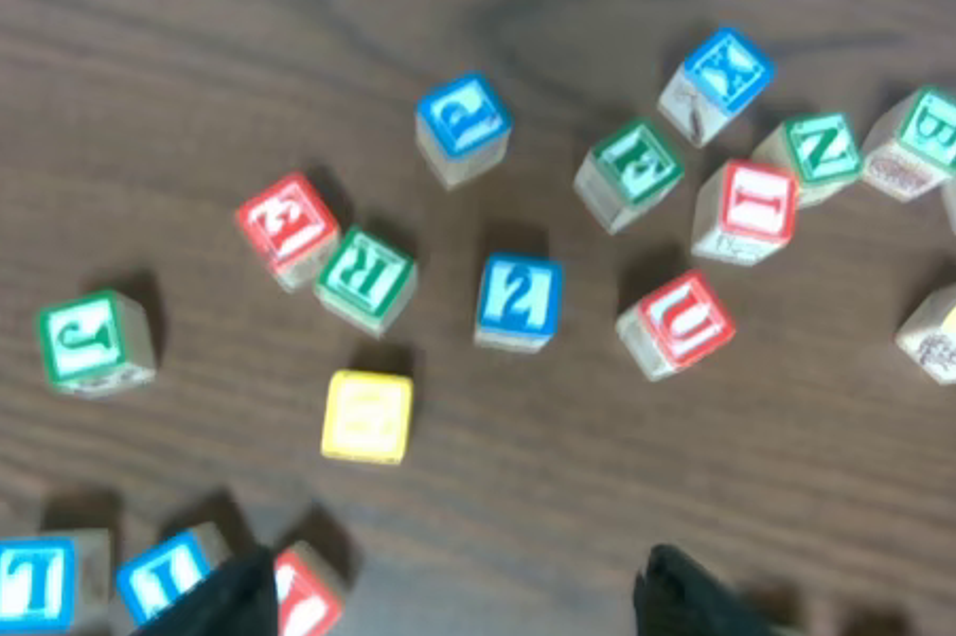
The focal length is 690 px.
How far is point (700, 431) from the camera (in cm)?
29.2
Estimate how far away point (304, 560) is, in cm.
25.3
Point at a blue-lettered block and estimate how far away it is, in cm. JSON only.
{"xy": [520, 280], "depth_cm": 26.8}
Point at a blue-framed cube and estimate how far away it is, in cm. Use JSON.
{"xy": [176, 564], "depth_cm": 24.5}
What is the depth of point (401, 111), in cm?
31.0
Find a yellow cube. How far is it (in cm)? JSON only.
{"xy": [369, 403], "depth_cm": 25.7}
